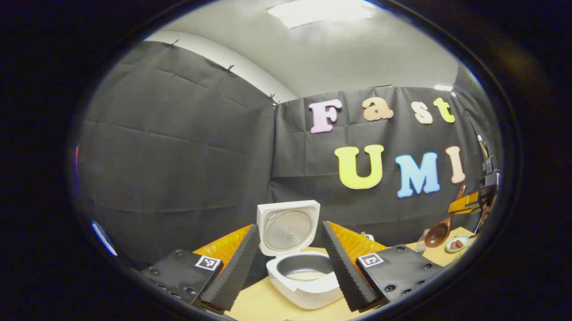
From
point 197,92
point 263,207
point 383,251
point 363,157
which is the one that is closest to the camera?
point 383,251

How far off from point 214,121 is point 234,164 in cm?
34.9

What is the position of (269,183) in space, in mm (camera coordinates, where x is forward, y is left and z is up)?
(1188, 148, -208)

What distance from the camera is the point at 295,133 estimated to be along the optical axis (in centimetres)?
122.3

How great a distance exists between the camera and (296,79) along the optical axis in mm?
2586

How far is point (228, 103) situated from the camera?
0.906m

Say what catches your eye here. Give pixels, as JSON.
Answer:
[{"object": "bench", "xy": [268, 305]}, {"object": "bowl", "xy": [457, 244]}, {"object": "rice cooker", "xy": [304, 276]}]

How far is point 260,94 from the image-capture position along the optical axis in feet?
4.182

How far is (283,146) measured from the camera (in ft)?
4.077

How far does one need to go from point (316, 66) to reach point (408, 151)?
241.4 cm

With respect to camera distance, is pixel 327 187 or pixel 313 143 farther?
pixel 313 143

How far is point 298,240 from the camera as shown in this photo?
519mm

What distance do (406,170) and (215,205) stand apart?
1.238 m

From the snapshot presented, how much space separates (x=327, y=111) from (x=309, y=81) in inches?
80.73

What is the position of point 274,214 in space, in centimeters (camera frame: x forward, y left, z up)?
(46.1, 4.2, -20.7)

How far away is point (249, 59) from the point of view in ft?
6.749

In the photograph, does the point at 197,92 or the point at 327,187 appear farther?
the point at 327,187

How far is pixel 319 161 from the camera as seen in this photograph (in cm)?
103.6
